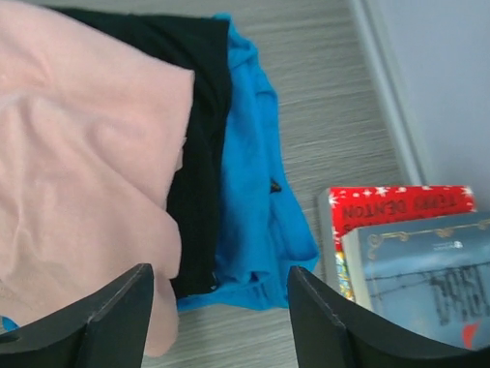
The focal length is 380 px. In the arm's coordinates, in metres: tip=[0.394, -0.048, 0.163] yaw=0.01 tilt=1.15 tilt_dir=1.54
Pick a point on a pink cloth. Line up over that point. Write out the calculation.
Pink cloth: at (51, 125)
Where the gripper would land: (203, 304)
Offset right in the image ≈ -0.095 m
Offset up in the image ≈ 0.095 m
Image right, in the arm's axes = (cos(yaw), sin(yaw)) = (cos(0.01), sin(0.01)) = (1.000, 0.010)
Image up, in the arm's axes = (-sin(yaw), cos(yaw)) = (-0.010, 1.000)
Move = offset right × image right + offset up × image up = -0.095 × (1.000, 0.010) + 0.095 × (-0.010, 1.000) = (-0.096, 0.094) m
Target = tip + move = (0.394, -0.048) + (-0.096, 0.094) = (0.298, 0.046) m
Distance to move = √((-0.096)² + 0.094²) = 0.134 m
Lined up before the move (within 0.02 m)? 0.134 ≥ 0.02, so no
